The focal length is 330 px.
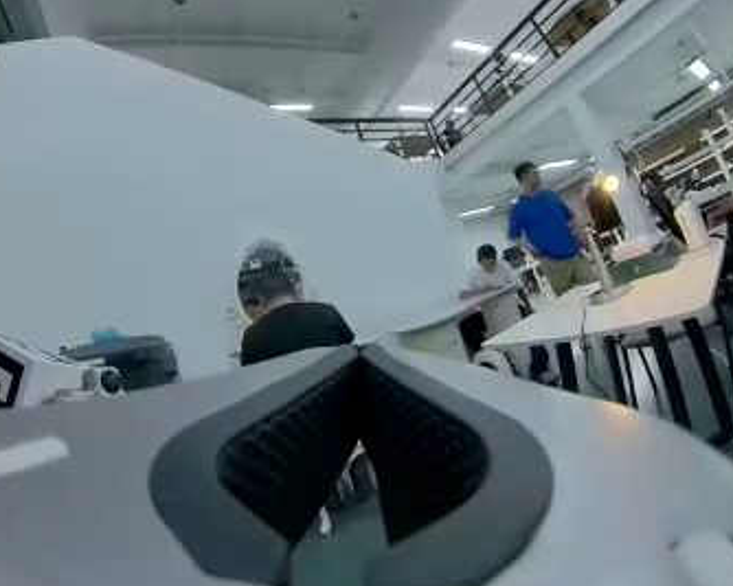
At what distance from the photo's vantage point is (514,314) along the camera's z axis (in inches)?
98.59

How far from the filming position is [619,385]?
1221mm

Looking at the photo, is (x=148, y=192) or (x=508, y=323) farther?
(x=508, y=323)

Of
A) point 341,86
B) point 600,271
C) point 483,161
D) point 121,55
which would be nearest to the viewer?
point 600,271

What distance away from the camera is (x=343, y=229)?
2604mm

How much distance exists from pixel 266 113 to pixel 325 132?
0.55 m

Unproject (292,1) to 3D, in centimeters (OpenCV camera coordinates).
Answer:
(-127.0, -465.3, 397.0)

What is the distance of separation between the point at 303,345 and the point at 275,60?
618.6 cm

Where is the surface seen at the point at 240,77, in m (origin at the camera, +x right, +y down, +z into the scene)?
(-2.627, -4.166, 5.478)

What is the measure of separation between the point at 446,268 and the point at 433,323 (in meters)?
1.10

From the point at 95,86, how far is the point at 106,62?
10.50 inches

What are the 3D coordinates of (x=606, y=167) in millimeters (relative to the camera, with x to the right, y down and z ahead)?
(2537, -1141, 2855)

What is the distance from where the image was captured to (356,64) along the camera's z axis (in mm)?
5858

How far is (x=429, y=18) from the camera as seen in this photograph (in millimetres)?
4251

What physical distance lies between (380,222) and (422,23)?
4393mm

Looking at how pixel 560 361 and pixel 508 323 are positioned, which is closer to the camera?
pixel 560 361

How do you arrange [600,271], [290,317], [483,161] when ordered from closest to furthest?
1. [600,271]
2. [290,317]
3. [483,161]

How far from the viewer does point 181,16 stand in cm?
371.6

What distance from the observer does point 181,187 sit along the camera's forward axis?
2.05 metres

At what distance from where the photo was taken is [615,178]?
86.7cm

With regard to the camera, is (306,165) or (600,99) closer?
(306,165)

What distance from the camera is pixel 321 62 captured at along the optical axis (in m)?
5.59

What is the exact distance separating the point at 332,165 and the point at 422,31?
4.05 m
